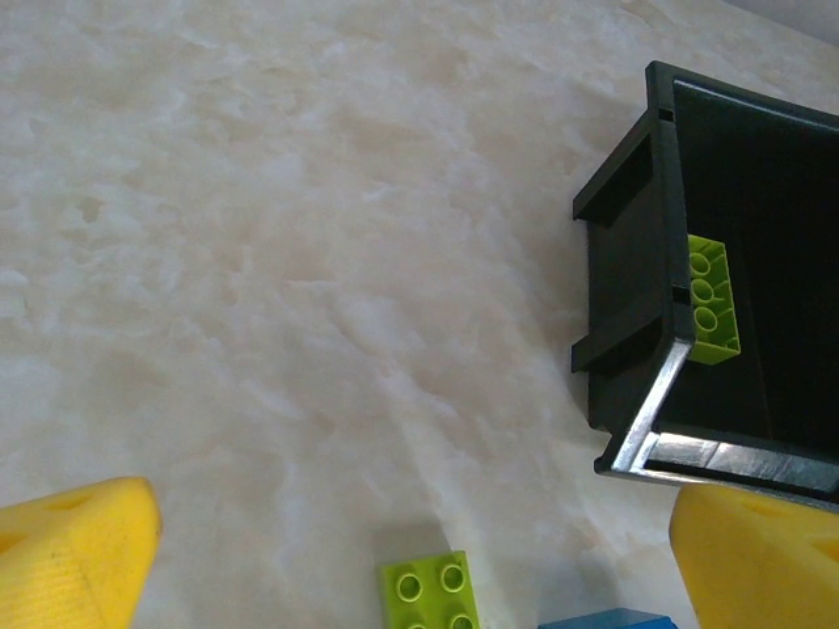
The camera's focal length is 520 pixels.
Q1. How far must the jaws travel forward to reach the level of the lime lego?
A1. about 5.0 centimeters

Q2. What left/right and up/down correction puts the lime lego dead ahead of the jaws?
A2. right 0.5 centimeters, down 9.5 centimeters

